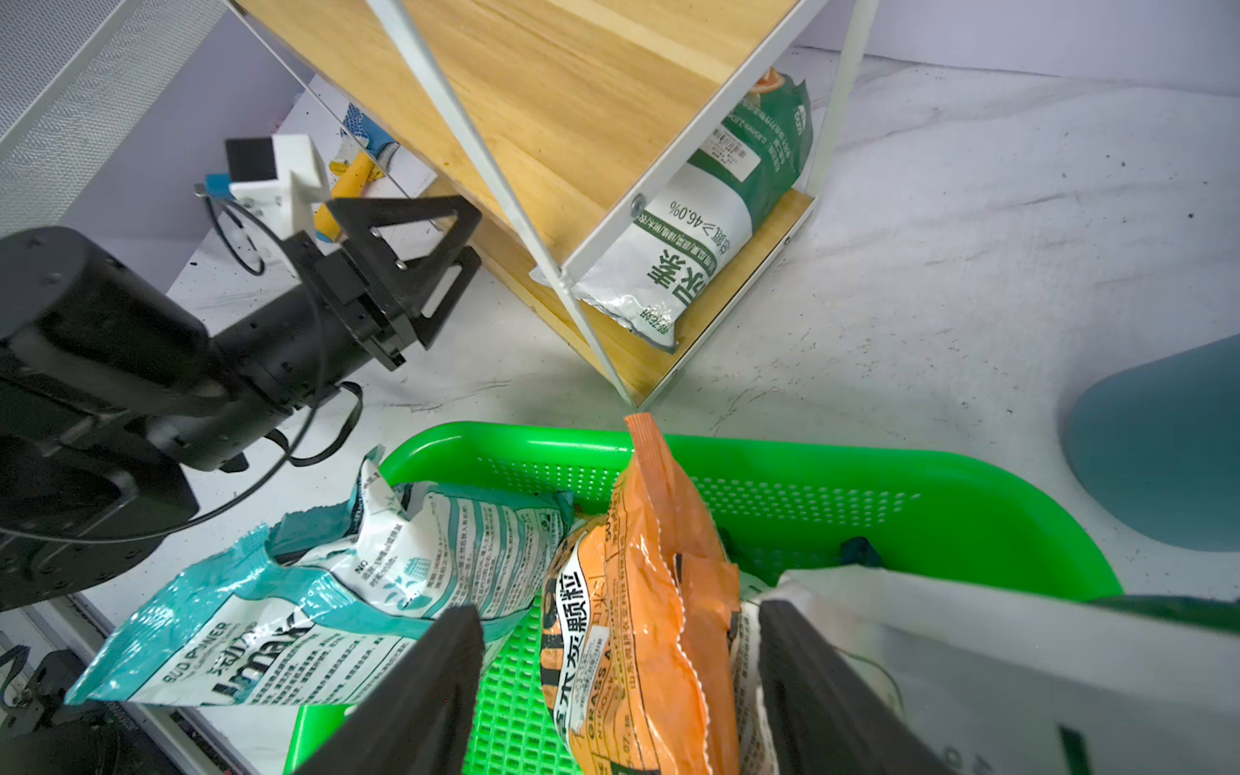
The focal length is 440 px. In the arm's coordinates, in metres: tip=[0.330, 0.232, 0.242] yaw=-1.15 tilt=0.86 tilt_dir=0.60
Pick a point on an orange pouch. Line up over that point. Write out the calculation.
Orange pouch: pixel (645, 569)
Spot straight below the gripper: (653, 602)
Error right in the image ≈ -0.003 m
Error up in the image ≈ 0.011 m
Image right, in the arm's axes = (cos(yaw), sin(yaw)) = (cos(-1.15), sin(-1.15)) = (0.408, -0.913)
Image up, in the arm's axes = (-sin(yaw), cos(yaw)) = (0.913, 0.408)
Move = error right · image right + error up · image up = -0.003 · (0.408, -0.913) + 0.011 · (0.913, 0.408) = (0.009, 0.007) m
Goal = tip + move = (0.330, 0.232) + (0.009, 0.007) = (0.339, 0.239) m
Distance to move = √(0.009² + 0.007²) = 0.011 m
Lined up to begin with (within 0.02 m)? 0.011 < 0.02, so yes
